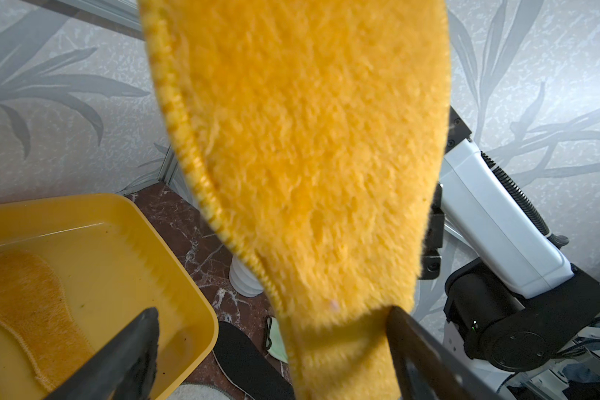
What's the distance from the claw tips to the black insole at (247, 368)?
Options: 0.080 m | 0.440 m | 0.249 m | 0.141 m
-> 0.440 m
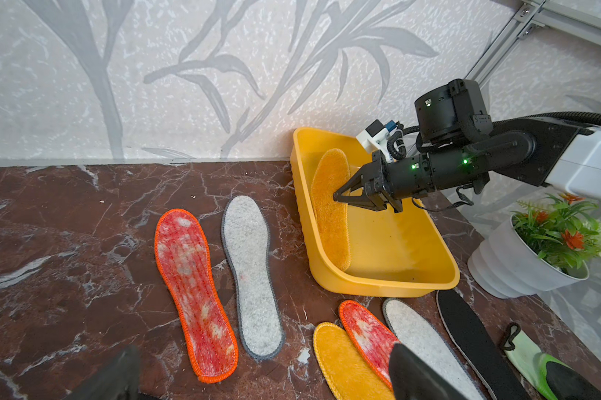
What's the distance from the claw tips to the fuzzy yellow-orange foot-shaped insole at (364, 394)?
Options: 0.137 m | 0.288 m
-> 0.288 m
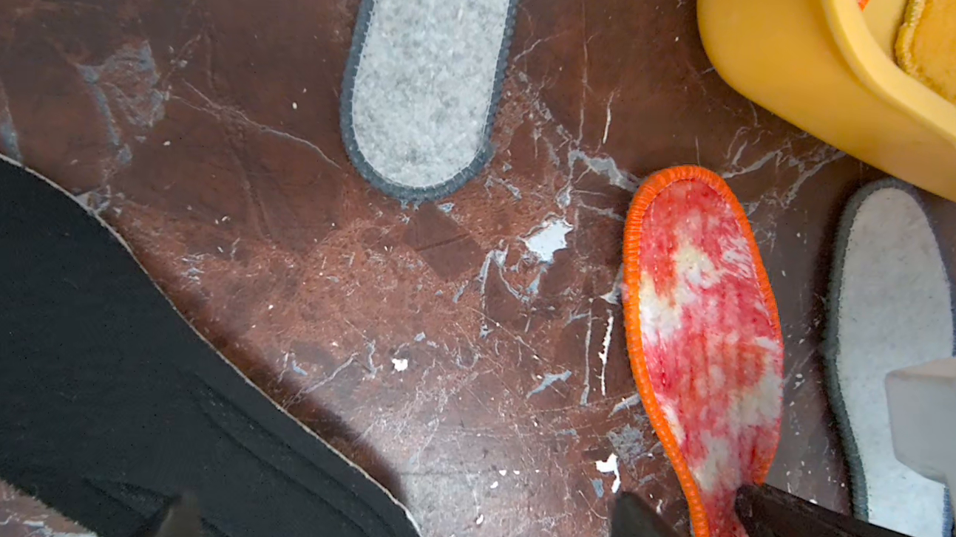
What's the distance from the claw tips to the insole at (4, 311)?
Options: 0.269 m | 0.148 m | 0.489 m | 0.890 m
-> 0.148 m
